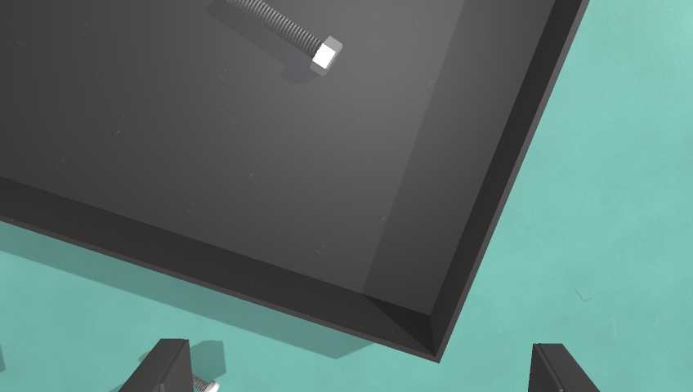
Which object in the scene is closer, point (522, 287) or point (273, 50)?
point (273, 50)

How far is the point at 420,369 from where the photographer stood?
24.8cm

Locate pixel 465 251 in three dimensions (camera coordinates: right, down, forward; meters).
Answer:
(0.047, 0.022, 0.212)

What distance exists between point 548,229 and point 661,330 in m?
0.07

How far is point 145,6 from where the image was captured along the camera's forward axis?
0.701 feet

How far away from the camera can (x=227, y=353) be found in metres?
0.25

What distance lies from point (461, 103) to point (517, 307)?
0.307 feet

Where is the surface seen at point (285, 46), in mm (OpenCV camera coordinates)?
(-24, -59, 213)

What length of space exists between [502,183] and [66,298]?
0.669ft

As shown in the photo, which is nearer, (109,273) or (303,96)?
(303,96)

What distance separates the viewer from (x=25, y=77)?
225mm

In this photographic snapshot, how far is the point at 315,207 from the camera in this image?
0.752ft

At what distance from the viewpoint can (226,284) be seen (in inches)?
8.20

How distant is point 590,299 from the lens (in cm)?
23.3

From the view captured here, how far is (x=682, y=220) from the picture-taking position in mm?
221

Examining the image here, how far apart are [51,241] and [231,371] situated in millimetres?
103
